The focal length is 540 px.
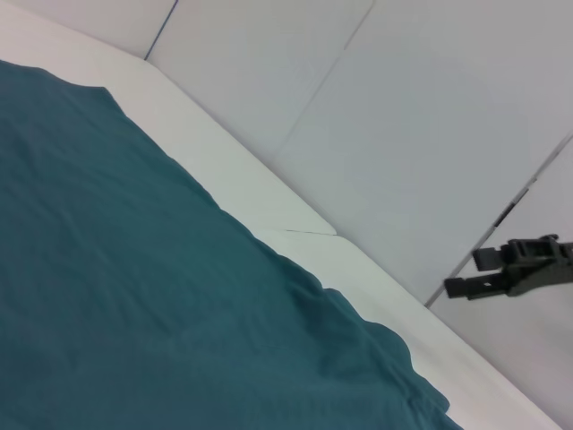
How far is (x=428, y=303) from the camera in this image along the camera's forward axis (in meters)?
0.832

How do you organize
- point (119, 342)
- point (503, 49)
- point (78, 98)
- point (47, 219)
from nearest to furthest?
point (119, 342), point (47, 219), point (78, 98), point (503, 49)

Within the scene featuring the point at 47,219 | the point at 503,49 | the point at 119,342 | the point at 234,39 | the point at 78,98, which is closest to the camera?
the point at 119,342

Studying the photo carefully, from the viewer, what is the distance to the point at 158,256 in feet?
1.533

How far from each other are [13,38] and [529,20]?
0.711 m

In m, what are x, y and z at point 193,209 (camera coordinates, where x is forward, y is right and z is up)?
(0.605, -0.096, 0.011)

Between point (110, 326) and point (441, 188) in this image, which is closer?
point (110, 326)

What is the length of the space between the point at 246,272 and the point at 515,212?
43.6 cm

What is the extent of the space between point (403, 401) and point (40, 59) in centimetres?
61.7

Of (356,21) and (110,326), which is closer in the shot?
(110,326)

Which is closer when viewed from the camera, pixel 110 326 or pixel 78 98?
pixel 110 326

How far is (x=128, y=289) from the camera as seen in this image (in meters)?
0.398

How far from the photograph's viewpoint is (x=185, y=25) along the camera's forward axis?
108.7cm

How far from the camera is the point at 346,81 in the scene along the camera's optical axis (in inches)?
36.11

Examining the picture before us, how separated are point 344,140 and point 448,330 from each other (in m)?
0.346

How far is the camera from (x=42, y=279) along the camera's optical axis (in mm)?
353

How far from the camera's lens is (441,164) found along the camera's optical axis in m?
0.831

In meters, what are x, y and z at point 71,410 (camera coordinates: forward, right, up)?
(0.277, -0.105, -0.097)

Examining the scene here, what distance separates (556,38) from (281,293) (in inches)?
21.23

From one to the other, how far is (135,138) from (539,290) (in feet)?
1.887

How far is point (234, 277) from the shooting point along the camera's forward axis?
1.706 ft

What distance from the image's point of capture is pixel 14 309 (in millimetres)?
316

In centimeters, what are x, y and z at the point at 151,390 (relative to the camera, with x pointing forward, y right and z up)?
(32.1, -7.5, -10.0)
